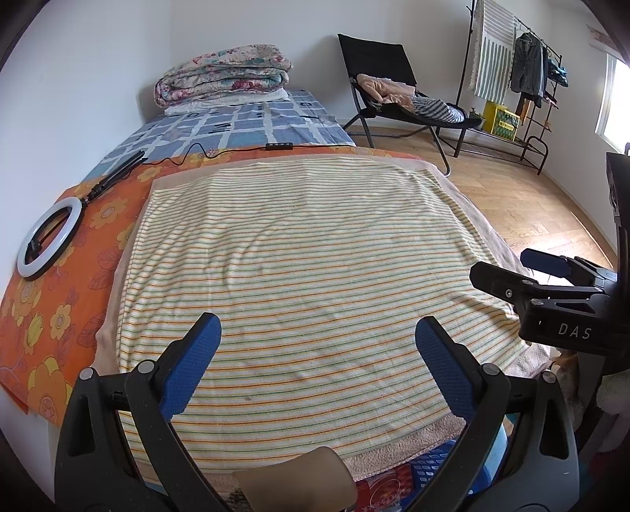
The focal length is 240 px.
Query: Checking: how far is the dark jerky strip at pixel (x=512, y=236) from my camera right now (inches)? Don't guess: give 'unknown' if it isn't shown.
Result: unknown
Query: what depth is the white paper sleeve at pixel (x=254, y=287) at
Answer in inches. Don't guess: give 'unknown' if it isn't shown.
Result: unknown
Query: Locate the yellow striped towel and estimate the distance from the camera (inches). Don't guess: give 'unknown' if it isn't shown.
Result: (x=307, y=256), 12.0 inches
